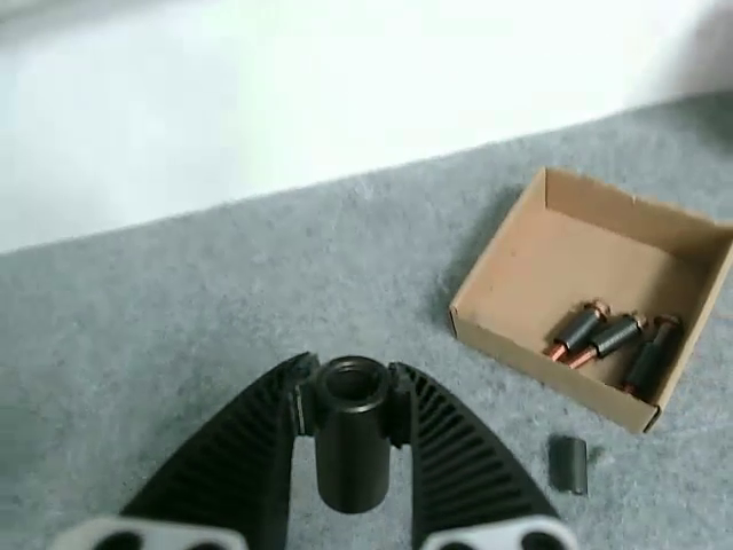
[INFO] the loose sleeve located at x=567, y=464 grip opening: 25 mm
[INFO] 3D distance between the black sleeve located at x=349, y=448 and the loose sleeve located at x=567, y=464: 276 mm
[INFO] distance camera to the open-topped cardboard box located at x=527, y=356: 366 mm
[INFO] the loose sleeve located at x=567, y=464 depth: 341 mm
